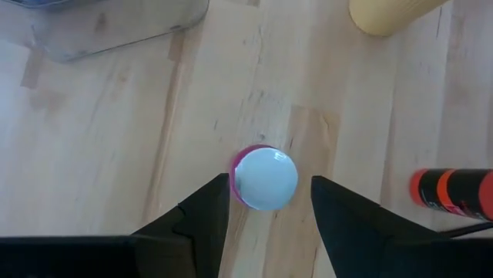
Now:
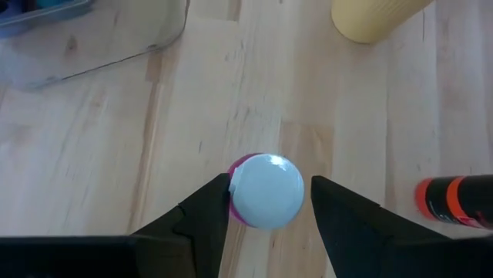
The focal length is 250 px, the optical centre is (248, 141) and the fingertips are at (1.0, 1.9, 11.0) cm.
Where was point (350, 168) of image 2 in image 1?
[353, 154]
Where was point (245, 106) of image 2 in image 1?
[259, 89]
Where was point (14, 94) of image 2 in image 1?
[51, 65]
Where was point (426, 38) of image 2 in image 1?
[439, 34]
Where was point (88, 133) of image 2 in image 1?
[115, 104]
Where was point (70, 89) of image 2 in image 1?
[100, 64]
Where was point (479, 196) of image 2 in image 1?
[467, 188]
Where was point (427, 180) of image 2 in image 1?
[422, 171]
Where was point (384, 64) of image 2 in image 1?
[396, 58]
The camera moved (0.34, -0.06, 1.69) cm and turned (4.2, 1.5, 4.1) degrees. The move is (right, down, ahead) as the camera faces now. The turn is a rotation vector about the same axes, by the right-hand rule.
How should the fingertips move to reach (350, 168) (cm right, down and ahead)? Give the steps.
In image 1: (353, 154)
Lens distortion: small
With the camera's turn undone = (353, 154) rotated by (-4.2, -1.5, -4.1) degrees = (347, 165)
Disparity in x = 347 − 350 = -3 px, too small to triangulate
Depth ≈ 19.5 cm
Right of the camera = (x − centre x) × depth ÷ focal length = (350 − 248) × 19.5 ÷ 250 = 8.0 cm
Down from the camera = (y − centre y) × depth ÷ focal length = (168 − 141) × 19.5 ÷ 250 = 2.1 cm
Offset = (right, down, depth) − fingertips = (8.0, 2.1, 19.5) − (1.0, 1.9, 11.0) = (7.0, 0.2, 8.5) cm
Between the fingers? no
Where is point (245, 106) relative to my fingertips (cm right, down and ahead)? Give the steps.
In image 1: (259, 89)
Lens distortion: small
With the camera's turn undone = (259, 89) rotated by (-4.2, -1.5, -4.1) degrees = (249, 107)
Disparity in x = 249 − 245 = 4 px, too small to triangulate
Depth ≈ 19.8 cm
Right of the camera = (x − centre x) × depth ÷ focal length = (245 − 248) × 19.8 ÷ 250 = -0.2 cm
Down from the camera = (y − centre y) × depth ÷ focal length = (106 − 141) × 19.8 ÷ 250 = -2.8 cm
Offset = (right, down, depth) − fingertips = (-0.2, -2.8, 19.8) − (1.0, 1.9, 11.0) = (-1.2, -4.7, 8.8) cm
Between the fingers? no
